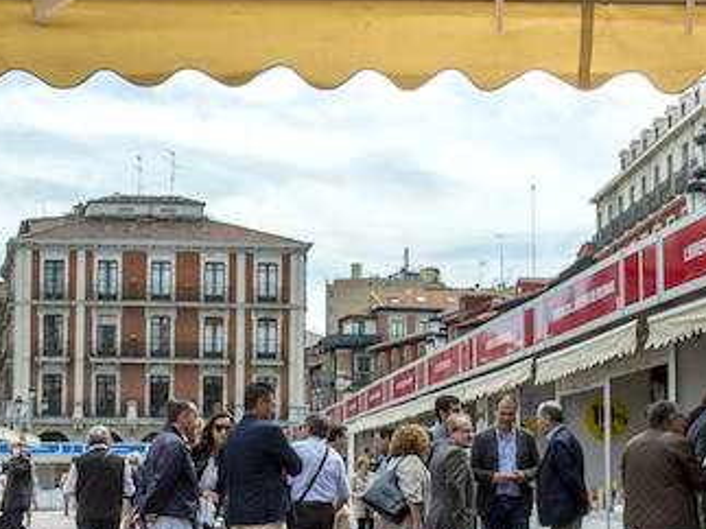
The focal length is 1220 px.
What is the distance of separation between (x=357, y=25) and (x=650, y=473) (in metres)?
6.68

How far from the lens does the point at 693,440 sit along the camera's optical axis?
1056cm

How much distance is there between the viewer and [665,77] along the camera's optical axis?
3.37 meters

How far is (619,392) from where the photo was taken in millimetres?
21159

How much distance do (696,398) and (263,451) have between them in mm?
7117

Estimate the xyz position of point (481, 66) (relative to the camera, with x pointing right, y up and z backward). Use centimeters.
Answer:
(33, 51, -331)

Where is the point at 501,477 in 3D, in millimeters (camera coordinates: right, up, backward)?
(1387, -2028, -11634)

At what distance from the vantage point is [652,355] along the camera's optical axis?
54.2 feet

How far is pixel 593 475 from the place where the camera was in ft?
70.2

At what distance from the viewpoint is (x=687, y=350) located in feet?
49.2

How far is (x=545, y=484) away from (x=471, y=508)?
68 centimetres

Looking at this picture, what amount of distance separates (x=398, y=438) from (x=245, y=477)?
1.88 meters

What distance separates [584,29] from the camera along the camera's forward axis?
11.1ft

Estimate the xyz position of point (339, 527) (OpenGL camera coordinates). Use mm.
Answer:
(-120, -2311, -10579)

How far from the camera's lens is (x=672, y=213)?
182ft

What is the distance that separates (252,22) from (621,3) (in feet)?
3.18

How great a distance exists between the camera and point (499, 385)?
60.3 ft

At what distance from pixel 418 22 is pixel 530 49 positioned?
30 cm
